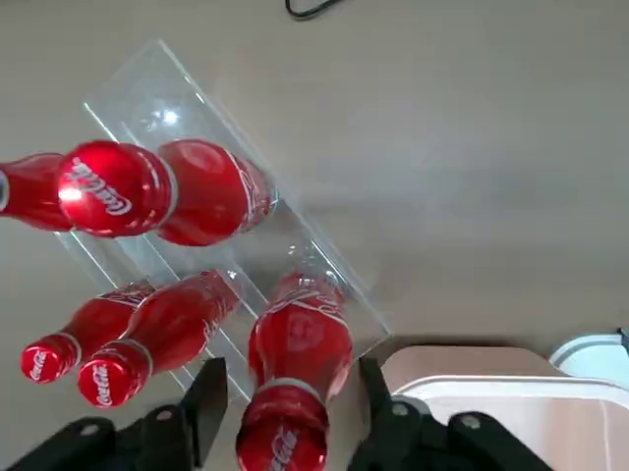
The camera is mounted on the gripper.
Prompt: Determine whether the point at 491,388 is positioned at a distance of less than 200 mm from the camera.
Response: no

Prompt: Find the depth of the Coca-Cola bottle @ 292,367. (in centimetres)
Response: It's roughly 14.1 cm from the lens.

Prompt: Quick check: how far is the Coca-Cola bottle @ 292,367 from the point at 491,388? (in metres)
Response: Approximately 0.230 m.

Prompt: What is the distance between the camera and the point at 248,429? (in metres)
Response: Around 0.114 m.

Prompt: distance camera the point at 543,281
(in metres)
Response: The depth is 0.431 m.

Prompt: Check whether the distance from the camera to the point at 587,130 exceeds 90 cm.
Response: no

